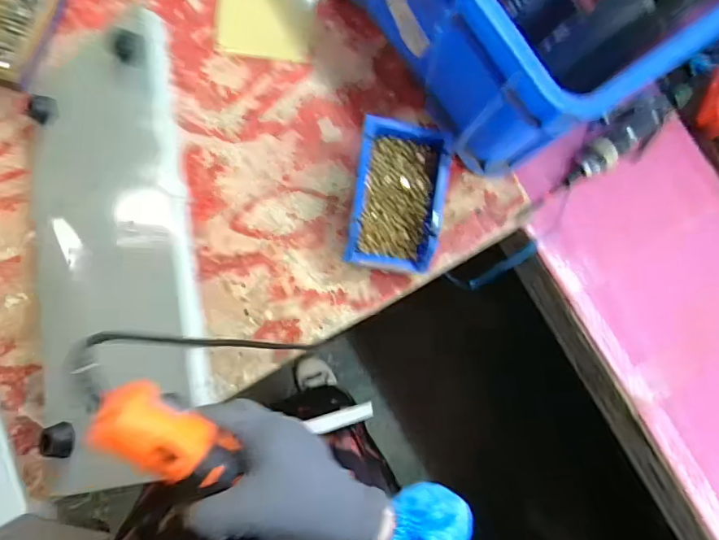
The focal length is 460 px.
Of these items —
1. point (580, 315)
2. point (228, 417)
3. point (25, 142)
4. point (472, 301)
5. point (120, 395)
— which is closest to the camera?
point (120, 395)

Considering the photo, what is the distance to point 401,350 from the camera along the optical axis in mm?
1439

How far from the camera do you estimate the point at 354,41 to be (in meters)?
0.591

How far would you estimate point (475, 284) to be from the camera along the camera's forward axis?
2.420 ft

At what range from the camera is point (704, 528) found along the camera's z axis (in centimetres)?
62.1

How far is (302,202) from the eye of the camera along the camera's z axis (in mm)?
564

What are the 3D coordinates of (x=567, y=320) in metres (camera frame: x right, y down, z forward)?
(0.283, 0.068, 0.629)

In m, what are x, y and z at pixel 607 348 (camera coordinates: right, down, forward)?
(0.333, 0.105, 0.619)

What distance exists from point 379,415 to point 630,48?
3.533 ft

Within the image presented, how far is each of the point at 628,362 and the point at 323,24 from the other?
0.598 meters

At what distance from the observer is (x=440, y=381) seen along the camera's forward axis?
1355mm

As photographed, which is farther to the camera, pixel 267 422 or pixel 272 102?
pixel 272 102

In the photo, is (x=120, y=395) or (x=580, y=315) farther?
(x=580, y=315)

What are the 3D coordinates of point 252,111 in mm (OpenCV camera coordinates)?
(-133, -197, 572)

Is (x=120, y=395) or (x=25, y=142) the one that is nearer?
(x=120, y=395)

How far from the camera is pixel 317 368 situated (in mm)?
1278

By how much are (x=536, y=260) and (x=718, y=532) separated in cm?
42.8

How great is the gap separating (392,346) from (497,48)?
43.74 inches

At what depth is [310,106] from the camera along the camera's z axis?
57.8 cm

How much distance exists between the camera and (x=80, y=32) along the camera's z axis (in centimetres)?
55.9

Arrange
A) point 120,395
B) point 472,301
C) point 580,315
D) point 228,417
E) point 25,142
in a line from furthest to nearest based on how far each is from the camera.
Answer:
1. point 472,301
2. point 580,315
3. point 25,142
4. point 228,417
5. point 120,395

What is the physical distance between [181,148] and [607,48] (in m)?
0.471

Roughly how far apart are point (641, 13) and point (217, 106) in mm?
453
